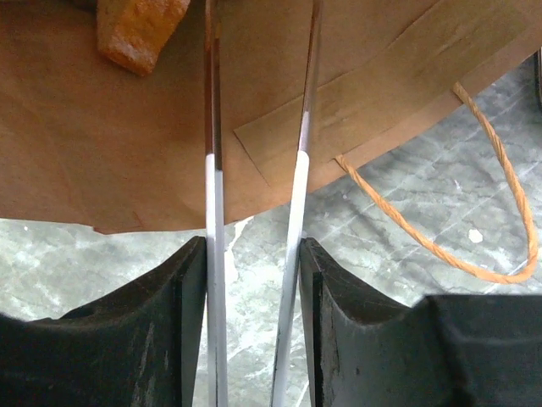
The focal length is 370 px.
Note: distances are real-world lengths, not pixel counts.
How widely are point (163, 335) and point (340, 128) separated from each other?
0.143 m

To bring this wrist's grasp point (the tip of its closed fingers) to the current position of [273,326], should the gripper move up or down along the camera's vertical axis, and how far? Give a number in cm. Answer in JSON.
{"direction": "down", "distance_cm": 5.4}

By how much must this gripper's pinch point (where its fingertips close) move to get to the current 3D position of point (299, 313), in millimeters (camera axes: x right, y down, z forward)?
(23, 46, 65)

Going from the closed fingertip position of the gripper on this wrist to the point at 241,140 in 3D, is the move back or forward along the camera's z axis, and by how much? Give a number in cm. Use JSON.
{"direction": "forward", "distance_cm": 4.3}

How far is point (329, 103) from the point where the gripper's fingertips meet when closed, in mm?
89

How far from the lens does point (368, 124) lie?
19.1 centimetres

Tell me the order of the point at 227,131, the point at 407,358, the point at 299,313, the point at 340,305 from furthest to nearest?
the point at 299,313 > the point at 227,131 > the point at 340,305 > the point at 407,358

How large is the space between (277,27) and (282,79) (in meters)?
0.027

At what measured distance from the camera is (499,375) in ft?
0.100

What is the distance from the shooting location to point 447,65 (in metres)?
0.181

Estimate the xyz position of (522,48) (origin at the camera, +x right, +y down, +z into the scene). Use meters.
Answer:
(0.121, -0.074, 0.175)

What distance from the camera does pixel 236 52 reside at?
0.641 ft

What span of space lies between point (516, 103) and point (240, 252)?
0.180 meters

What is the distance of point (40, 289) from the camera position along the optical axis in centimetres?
23.6

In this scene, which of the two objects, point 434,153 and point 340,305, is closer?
point 340,305

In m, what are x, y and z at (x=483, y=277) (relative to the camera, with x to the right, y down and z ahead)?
(0.118, 0.041, 0.204)

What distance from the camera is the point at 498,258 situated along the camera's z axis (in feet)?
0.668

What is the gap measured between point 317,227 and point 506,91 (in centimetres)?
13.3

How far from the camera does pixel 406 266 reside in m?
0.209

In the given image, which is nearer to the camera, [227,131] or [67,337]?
[67,337]

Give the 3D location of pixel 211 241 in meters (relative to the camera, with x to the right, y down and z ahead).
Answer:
(-0.023, 0.014, 0.141)

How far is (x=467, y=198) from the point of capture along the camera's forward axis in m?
0.207

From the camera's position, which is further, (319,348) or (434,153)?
(434,153)

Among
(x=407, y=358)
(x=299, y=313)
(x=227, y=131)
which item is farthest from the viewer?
(x=299, y=313)

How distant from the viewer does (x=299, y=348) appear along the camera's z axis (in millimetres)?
214

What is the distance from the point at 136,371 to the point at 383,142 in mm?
165

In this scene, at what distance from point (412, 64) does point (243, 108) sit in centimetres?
8.9
